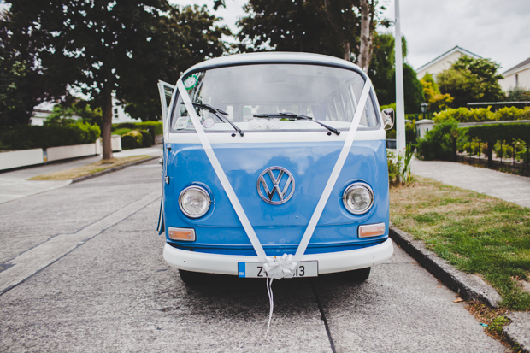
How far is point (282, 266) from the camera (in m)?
2.869
